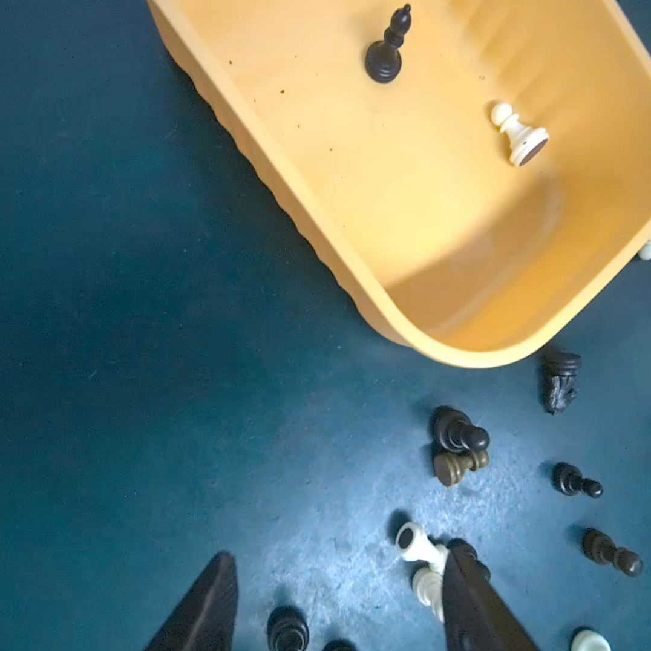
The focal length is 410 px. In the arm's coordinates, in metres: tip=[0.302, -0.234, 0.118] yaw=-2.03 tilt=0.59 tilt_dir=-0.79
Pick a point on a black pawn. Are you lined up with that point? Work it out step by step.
Black pawn: pixel (570, 482)
Where the gripper would land: (293, 483)
Gap right in the picture ~ 0.149 m
Gap up in the picture ~ -0.006 m
Picture right, in the arm's axes = (cos(yaw), sin(yaw)) = (cos(-2.03), sin(-2.03)) = (-0.443, -0.896)
Picture up, in the arm's axes = (-sin(yaw), cos(yaw)) = (0.896, -0.443)
Move = gap right * picture right + gap up * picture up = 0.149 * (-0.443, -0.896) + (-0.006) * (0.896, -0.443) = (-0.071, -0.131) m
Target = tip + move = (0.302, -0.234) + (-0.071, -0.131) = (0.231, -0.365) m
Distance to move = sqrt((-0.071)**2 + (-0.131)**2) = 0.149 m
Lined up (within 0.02 m)? 0.149 >= 0.02, so no
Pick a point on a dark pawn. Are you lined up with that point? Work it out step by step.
Dark pawn: pixel (599, 548)
Where the gripper would land: (293, 483)
Gap right in the picture ~ 0.166 m
Gap up in the picture ~ -0.040 m
Picture right, in the arm's axes = (cos(yaw), sin(yaw)) = (cos(-2.03), sin(-2.03)) = (-0.443, -0.896)
Picture up, in the arm's axes = (-sin(yaw), cos(yaw)) = (0.896, -0.443)
Move = gap right * picture right + gap up * picture up = 0.166 * (-0.443, -0.896) + (-0.040) * (0.896, -0.443) = (-0.109, -0.131) m
Target = tip + move = (0.302, -0.234) + (-0.109, -0.131) = (0.193, -0.365) m
Distance to move = sqrt((-0.109)**2 + (-0.131)**2) = 0.170 m
Lined up (within 0.02 m)? 0.170 >= 0.02, so no
